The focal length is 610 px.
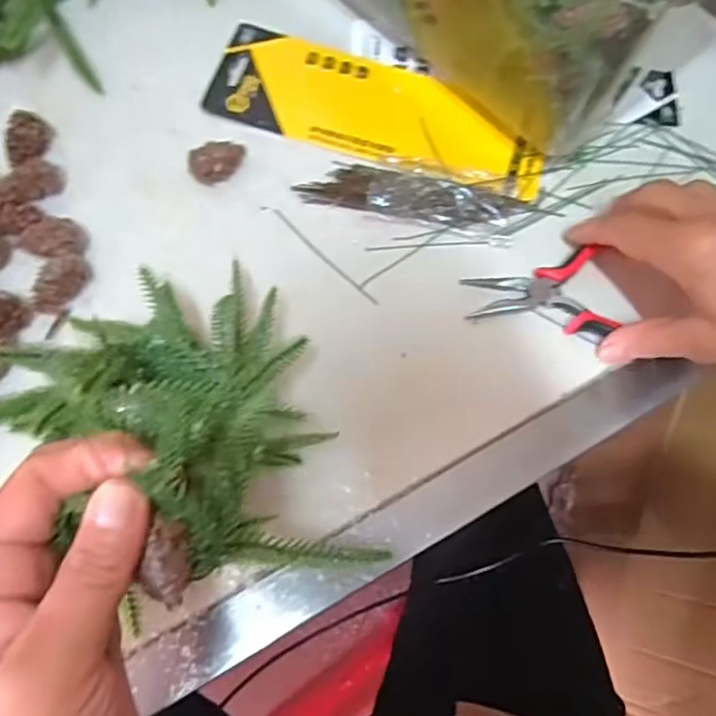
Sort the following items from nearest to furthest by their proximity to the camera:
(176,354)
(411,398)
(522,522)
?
1. (176,354)
2. (411,398)
3. (522,522)

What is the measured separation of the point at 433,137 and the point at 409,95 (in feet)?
0.123

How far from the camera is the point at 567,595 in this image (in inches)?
19.90

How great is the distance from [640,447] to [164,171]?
0.710 metres

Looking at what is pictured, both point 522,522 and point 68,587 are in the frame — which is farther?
point 522,522

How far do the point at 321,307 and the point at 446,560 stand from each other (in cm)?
29.2

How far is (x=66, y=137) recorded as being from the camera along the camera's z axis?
15.44 inches

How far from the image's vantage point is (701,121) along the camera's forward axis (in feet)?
1.331

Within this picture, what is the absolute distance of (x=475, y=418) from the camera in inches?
13.33

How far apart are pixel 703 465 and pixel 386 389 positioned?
583 mm

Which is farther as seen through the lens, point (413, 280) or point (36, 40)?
point (36, 40)

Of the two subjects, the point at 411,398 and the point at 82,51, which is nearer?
the point at 411,398

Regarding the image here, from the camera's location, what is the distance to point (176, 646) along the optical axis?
11.50 inches

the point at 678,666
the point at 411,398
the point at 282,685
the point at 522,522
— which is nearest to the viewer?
the point at 411,398

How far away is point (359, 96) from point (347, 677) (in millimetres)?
710

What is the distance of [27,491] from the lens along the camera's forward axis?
0.193 m

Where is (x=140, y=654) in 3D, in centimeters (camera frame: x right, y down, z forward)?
(-10.3, 14.1, 29.2)

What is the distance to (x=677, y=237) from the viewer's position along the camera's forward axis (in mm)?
294

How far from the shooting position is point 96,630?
17.3 cm

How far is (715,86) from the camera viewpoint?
0.413m

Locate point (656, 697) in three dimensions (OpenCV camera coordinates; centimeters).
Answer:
(33.3, 37.8, 68.5)

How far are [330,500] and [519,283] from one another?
16.5 centimetres

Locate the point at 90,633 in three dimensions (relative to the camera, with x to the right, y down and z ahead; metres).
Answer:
(-0.074, 0.077, 0.171)
